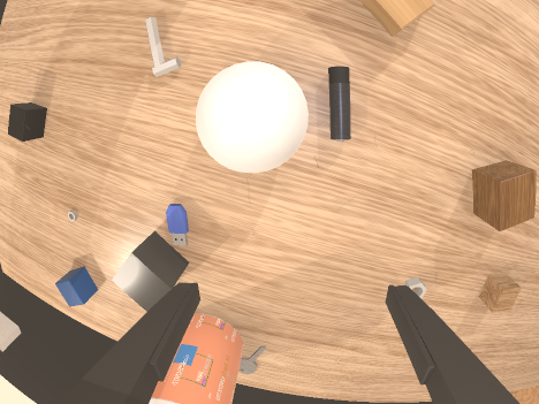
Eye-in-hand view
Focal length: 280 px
Next target the cube near [505, 193]: what gripper-frame move gets the fingertips there?
Answer:
The cube near [505, 193] is 15.3cm to the right, 1.8cm up and 7.5cm forward.
whats the distance to the plug near [177, 223] from the gripper fingers
Answer:
That's about 14.4cm.
Aligning with the battery near [340, 103]. Lateral correction? Vertical correction?
Answer:
3.0cm to the right and 7.3cm up should do it.
How far is the can near [200, 371] from the end of the gripper fingers?
Answer:
14.6cm from the fingertips.
Depth estimate for the ball near [251, 116], please.
Answer:
Maybe 13.0cm.
What move in the plane at right angles to the fingers makes the tool tip face the ball near [251, 116] head-on?
Answer:
Go 2.0cm to the left and 6.3cm up.
